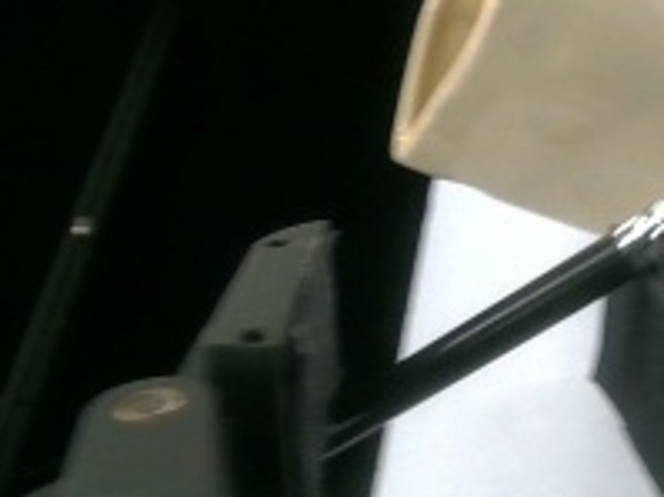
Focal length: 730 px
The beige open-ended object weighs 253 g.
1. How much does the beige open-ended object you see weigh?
253 g
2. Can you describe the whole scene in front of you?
My dark grey gripper reaches in from the bottom, near a glossy black rod with a shiny silver section that slants up to the right. A beige object with an open end is at the upper right, above a plain white surface. Most of the left side is very dark, with a thin dark rod-like shape bearing a small shiny spot.
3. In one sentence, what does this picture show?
It shows a grey gripper beside a slanting black rod, with a beige open-ended object and a white surface on the right and a dark background on the left.
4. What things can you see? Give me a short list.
Grey gripper, black rod with silver section, beige open-ended object, white surface, thin dark rod-like shape
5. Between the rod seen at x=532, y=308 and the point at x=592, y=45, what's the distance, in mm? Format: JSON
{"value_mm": 113}
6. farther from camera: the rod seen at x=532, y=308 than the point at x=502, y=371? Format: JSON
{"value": false}
